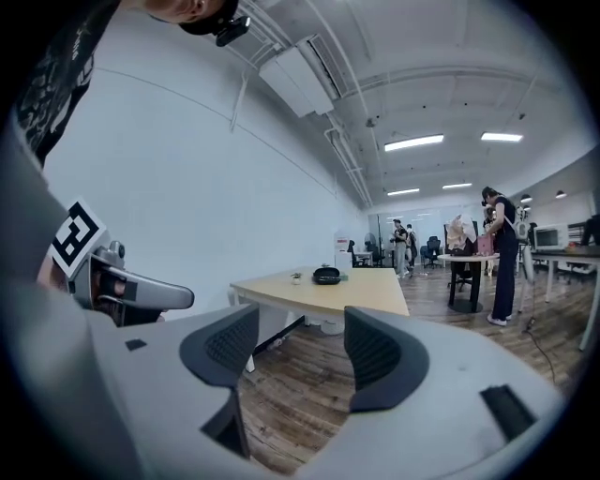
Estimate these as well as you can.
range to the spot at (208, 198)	0.90 meters
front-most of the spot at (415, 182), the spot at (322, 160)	The spot at (322, 160)
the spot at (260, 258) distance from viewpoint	1.26 meters
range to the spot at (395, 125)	2.48 meters
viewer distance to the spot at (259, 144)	1.34 meters
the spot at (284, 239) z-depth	1.58 meters
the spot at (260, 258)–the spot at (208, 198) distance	0.67 meters
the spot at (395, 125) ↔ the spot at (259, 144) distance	3.37 meters
